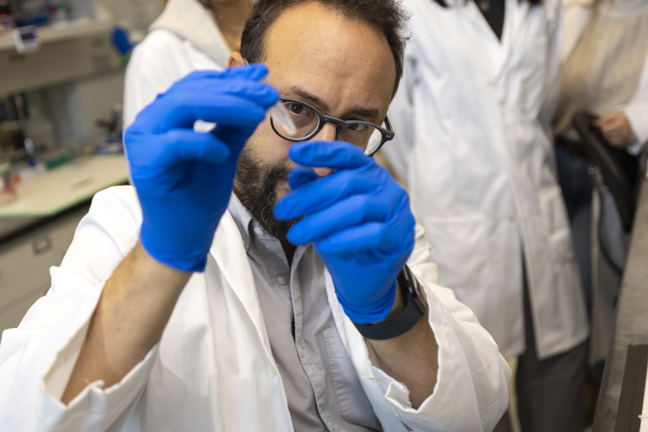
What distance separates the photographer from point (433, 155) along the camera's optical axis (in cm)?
204

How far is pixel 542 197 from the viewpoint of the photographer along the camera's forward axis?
2.05 metres

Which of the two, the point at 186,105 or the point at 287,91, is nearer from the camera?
the point at 186,105

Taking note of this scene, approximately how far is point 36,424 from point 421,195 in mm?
1553

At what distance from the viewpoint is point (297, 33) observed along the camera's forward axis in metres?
1.02

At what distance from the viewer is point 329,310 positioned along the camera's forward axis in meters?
1.12

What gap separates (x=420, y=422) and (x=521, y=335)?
47.9 inches

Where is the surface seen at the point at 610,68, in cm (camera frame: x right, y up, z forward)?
(112, 57, 246)

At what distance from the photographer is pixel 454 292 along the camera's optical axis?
183 centimetres

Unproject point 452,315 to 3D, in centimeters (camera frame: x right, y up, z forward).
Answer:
(20, -16, 101)

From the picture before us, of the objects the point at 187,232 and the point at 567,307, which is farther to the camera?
the point at 567,307

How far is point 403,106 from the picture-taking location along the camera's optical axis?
6.87 feet

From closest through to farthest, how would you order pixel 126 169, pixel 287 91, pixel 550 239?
pixel 287 91
pixel 550 239
pixel 126 169

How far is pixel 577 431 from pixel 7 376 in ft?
6.20

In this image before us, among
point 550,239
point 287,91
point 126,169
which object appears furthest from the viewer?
point 126,169

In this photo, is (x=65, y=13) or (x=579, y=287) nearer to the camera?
(x=579, y=287)

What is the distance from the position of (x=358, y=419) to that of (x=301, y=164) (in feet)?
1.84

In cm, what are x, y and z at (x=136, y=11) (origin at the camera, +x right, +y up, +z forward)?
(-104, 114, 344)

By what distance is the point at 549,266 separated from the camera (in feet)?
6.71

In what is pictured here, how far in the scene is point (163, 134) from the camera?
2.12 ft

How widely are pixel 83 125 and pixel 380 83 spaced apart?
258cm

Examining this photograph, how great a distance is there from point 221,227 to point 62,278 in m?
0.26

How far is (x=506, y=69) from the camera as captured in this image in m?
1.97
